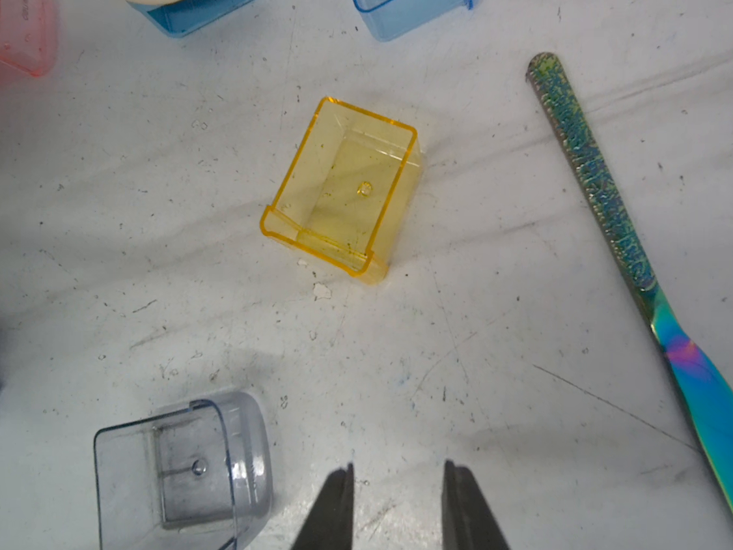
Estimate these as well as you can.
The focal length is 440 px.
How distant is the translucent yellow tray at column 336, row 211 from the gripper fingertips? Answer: The fingertips are 13.1 centimetres from the translucent yellow tray at column 336, row 211.
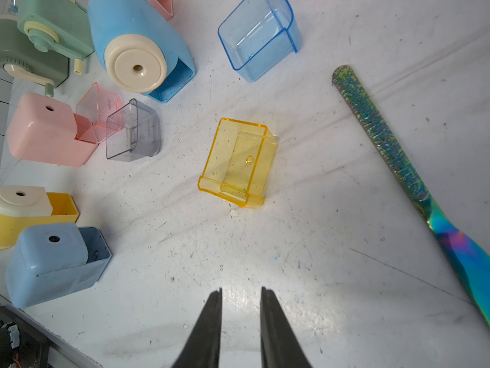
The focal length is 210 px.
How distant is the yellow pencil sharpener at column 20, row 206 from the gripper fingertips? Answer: The fingertips are 30.4 centimetres from the yellow pencil sharpener at column 20, row 206.
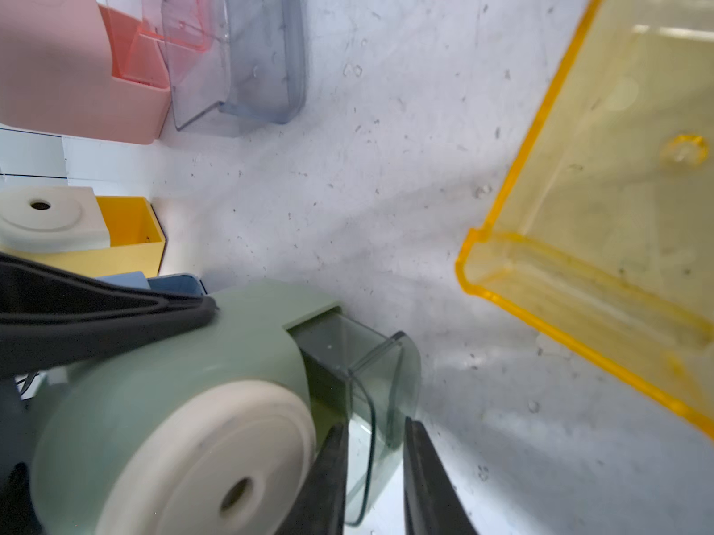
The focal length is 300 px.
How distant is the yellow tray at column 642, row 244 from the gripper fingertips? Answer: The fingertips are 8.6 centimetres from the yellow tray at column 642, row 244.
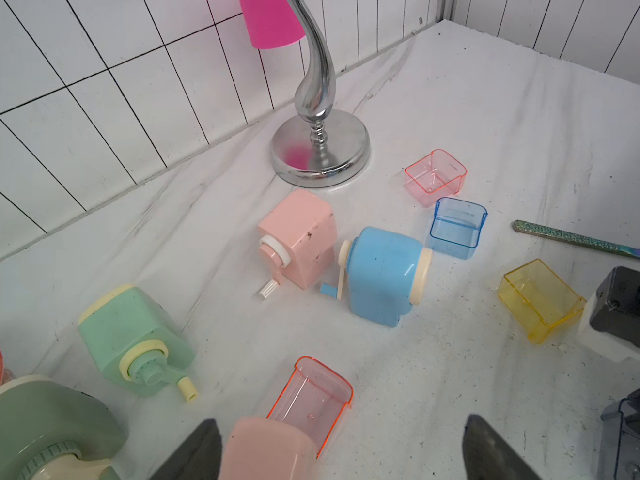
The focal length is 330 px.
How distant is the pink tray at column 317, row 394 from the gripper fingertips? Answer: The fingertips are 21.0 centimetres from the pink tray at column 317, row 394.
